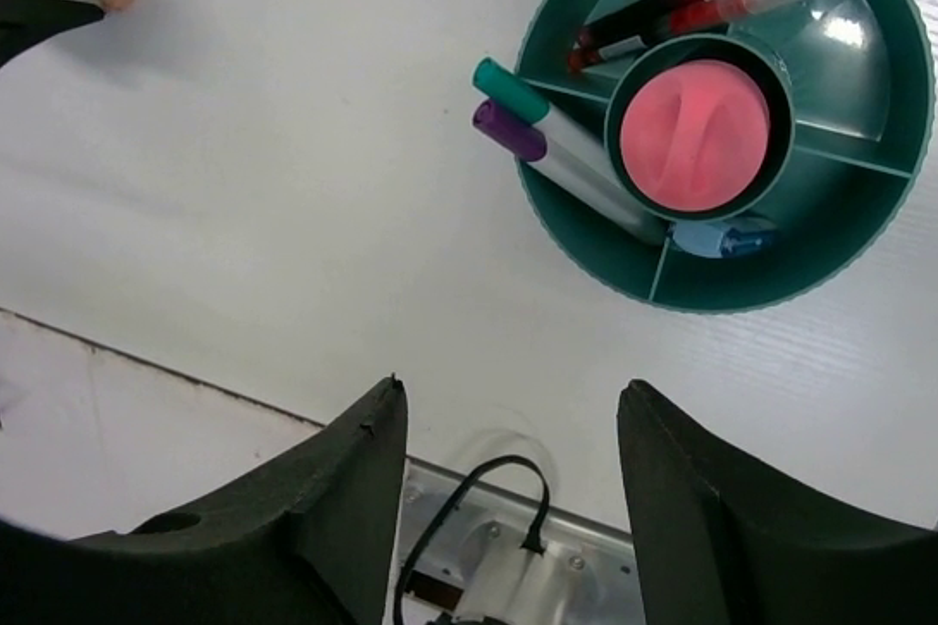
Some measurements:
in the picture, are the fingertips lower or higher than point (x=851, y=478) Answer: higher
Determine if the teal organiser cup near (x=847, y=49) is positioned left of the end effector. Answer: no
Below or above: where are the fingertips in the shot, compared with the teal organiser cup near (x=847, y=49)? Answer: below
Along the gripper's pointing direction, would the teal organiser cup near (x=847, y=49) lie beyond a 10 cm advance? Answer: yes
